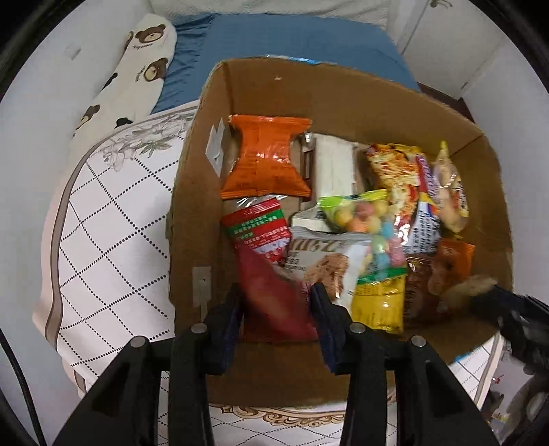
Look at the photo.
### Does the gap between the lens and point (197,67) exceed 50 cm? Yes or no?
yes

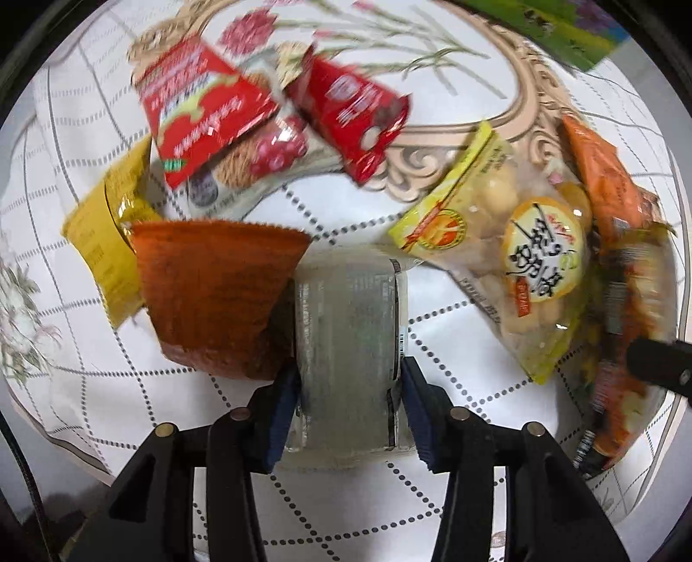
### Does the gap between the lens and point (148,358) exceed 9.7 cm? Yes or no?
yes

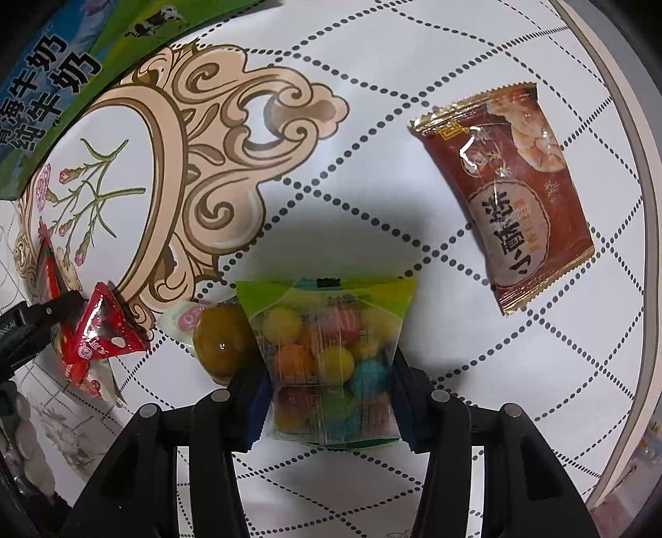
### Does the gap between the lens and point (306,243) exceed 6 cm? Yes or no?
yes

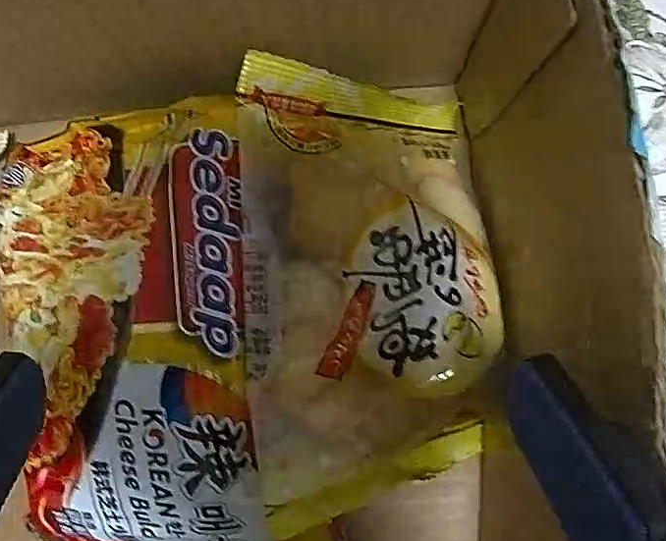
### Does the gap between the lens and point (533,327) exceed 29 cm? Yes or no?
no

